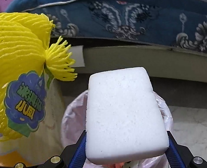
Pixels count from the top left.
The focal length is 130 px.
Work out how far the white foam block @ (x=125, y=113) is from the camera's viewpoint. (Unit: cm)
11cm.
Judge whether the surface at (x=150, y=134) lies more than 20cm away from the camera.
No.
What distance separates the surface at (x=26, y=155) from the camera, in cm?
16cm.
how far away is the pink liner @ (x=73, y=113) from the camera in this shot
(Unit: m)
0.35m.
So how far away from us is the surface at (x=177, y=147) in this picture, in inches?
3in.
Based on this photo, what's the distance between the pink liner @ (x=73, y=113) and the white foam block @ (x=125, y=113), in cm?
27cm.
